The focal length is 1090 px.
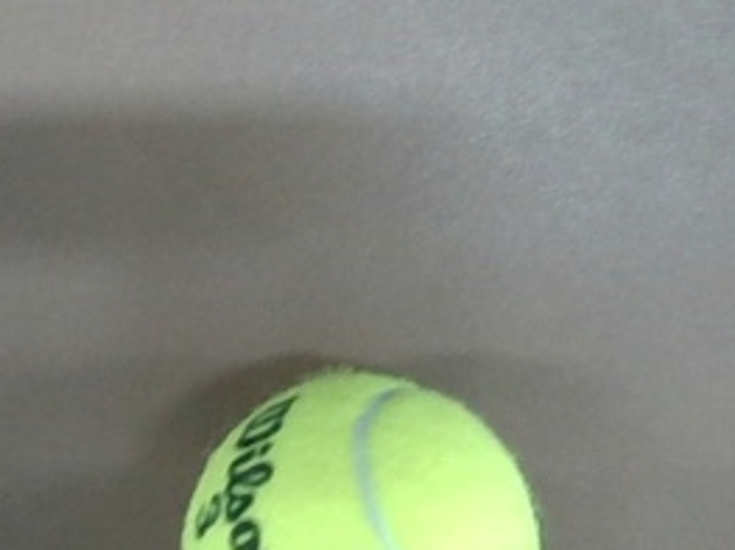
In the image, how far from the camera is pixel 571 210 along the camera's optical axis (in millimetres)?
231

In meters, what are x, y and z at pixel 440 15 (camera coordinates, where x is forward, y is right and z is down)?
(0.225, 0.015, -0.054)

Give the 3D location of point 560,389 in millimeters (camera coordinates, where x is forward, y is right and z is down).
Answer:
(236, 42, 25)

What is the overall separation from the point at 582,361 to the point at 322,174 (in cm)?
6.9

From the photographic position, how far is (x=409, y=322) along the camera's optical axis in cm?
23.3

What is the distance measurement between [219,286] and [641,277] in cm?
9.0

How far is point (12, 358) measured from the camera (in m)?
0.23

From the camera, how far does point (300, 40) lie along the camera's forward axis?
0.735 feet

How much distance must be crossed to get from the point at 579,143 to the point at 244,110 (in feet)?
0.23

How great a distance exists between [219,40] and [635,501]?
0.13 metres

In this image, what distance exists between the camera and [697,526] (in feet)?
0.79

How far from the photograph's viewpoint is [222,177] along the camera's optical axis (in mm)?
227

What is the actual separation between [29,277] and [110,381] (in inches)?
1.10

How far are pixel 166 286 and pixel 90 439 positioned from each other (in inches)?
1.49

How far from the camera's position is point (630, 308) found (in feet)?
0.77

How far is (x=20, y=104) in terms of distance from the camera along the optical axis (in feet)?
0.73

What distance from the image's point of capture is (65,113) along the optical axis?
0.734 ft

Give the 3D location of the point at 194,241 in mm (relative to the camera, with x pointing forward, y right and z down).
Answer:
(228, -37, -7)
